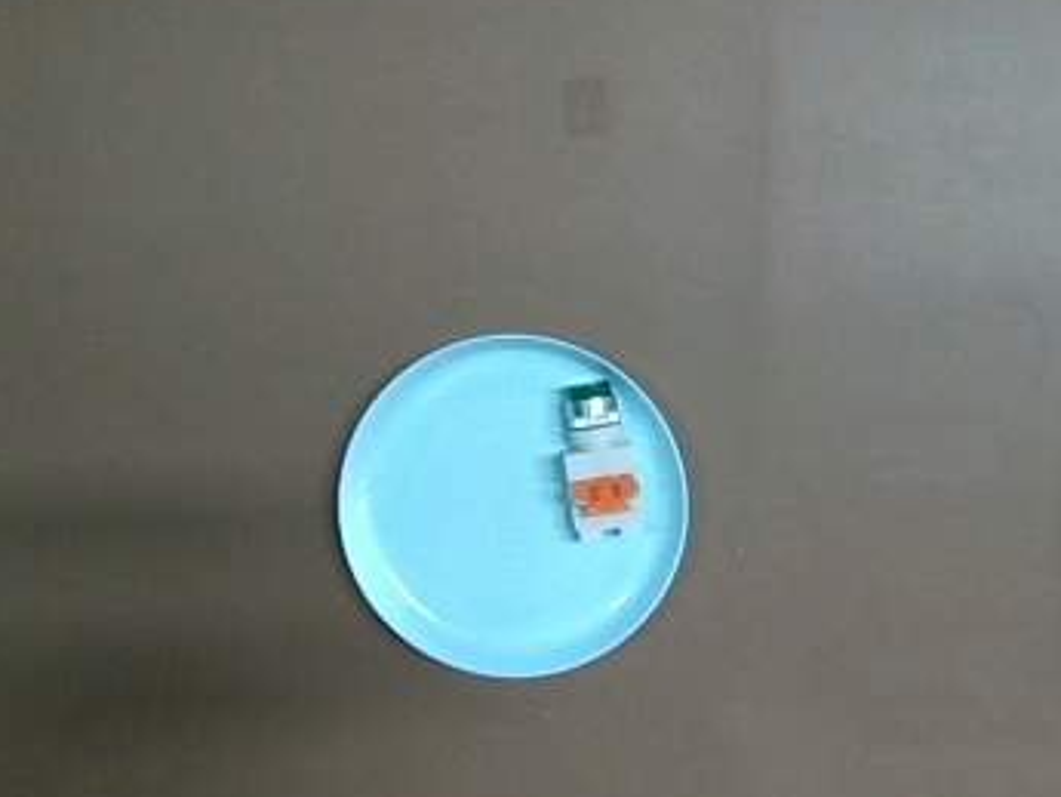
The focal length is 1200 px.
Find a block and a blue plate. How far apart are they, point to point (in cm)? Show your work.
Block: at (601, 469), depth ≈ 61.5 cm
Blue plate: at (456, 540), depth ≈ 64.3 cm
Offset in the image plane ≈ 8.8 cm
Depth offset = 64.3 - 61.5 = 2.8 cm
Straight-line distance = √(offset in the image plane² + depth offset²) = √(8.8² + 2.8²) = 9.2 cm
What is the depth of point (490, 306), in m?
0.634
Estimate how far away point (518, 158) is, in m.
0.626
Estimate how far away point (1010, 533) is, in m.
0.654
